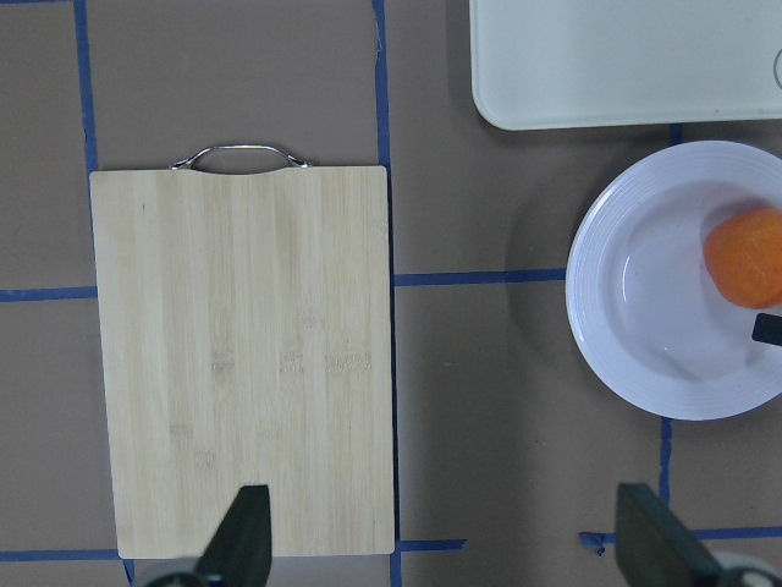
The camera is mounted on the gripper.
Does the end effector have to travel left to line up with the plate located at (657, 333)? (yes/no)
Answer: no
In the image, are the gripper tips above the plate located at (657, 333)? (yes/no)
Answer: No.
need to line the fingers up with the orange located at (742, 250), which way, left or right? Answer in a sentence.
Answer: Compared with the jaws, the orange located at (742, 250) is off to the right.
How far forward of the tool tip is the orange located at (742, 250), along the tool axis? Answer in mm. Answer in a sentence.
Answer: Looking down the gripper's axis, the fingertips are behind the orange located at (742, 250) by 270 millimetres.
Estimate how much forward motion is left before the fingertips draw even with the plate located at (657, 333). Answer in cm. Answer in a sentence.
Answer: The axial distance from the jaws to the plate located at (657, 333) is 32.0 centimetres.
